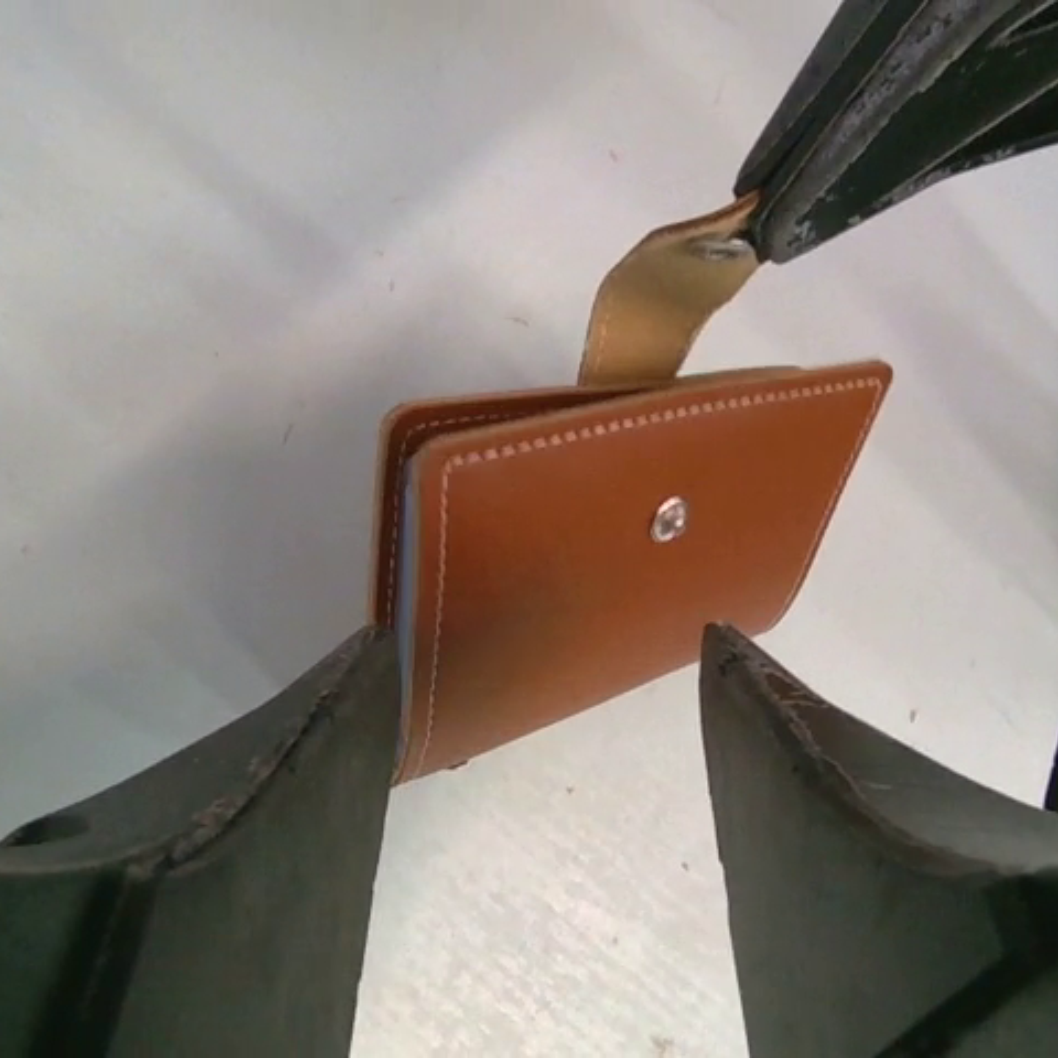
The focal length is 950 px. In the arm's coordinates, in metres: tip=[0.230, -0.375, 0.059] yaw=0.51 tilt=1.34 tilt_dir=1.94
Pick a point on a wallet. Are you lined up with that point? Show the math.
Wallet: pixel (609, 505)
Going straight down, the gripper lands at: (494, 674)
Error right in the image ≈ 0.011 m
Error up in the image ≈ 0.025 m
Image right, in the arm's axes = (cos(yaw), sin(yaw)) = (cos(0.51), sin(0.51)) = (0.873, 0.488)
Image up, in the arm's axes = (-sin(yaw), cos(yaw)) = (-0.488, 0.873)
Move = error right × image right + error up × image up = 0.011 × (0.873, 0.488) + 0.025 × (-0.488, 0.873) = (-0.003, 0.027) m
New position = tip + move = (0.230, -0.375) + (-0.003, 0.027) = (0.227, -0.348) m
Length of the move = √((-0.003)² + 0.027²) = 0.027 m
Lined up (within 0.02 m)? 0.027 ≥ 0.02, so no
